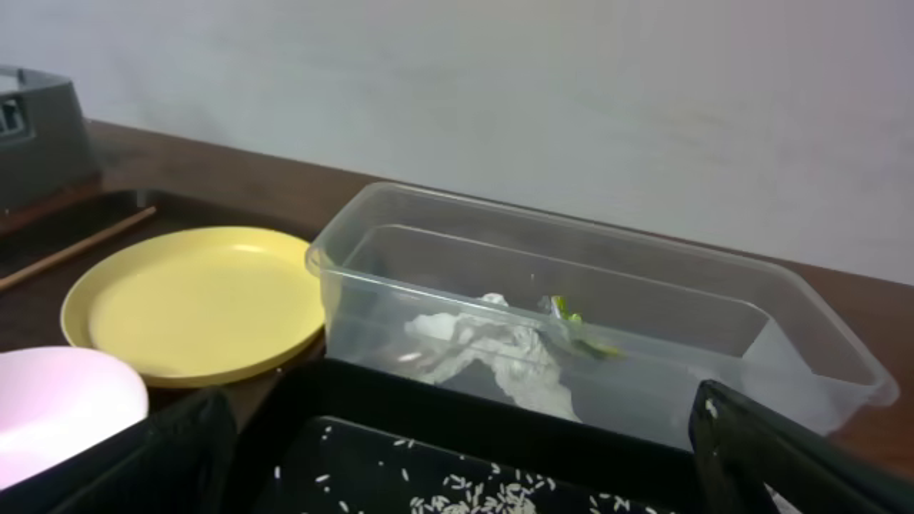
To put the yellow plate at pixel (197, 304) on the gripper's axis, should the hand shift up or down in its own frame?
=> down
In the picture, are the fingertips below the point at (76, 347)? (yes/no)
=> yes
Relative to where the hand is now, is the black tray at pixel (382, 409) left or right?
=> left
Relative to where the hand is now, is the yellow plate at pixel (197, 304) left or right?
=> left
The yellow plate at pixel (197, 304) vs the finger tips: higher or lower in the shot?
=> higher
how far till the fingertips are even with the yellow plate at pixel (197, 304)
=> approx. 0.232 meters
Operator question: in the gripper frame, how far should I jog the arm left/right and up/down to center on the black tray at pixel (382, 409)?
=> left: 0.043 meters, down: 0.126 meters
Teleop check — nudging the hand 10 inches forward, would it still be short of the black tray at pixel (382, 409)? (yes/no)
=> no
